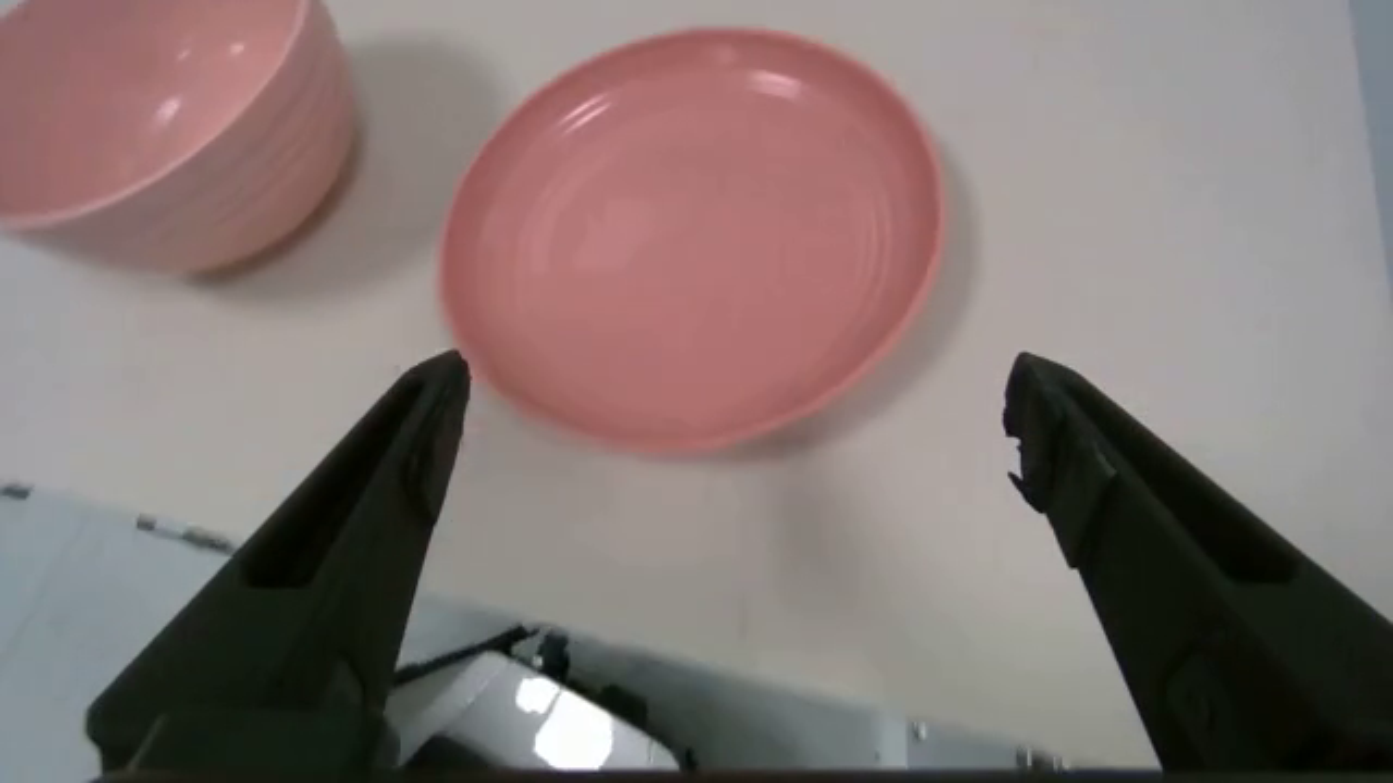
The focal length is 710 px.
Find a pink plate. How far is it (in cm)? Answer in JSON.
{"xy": [697, 229], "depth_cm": 24.8}
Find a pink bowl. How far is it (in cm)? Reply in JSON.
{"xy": [153, 109], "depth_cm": 29.8}
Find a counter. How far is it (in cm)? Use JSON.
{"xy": [1154, 262], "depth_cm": 21.0}
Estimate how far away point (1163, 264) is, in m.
0.209
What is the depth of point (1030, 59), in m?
0.250
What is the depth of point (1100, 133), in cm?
23.2
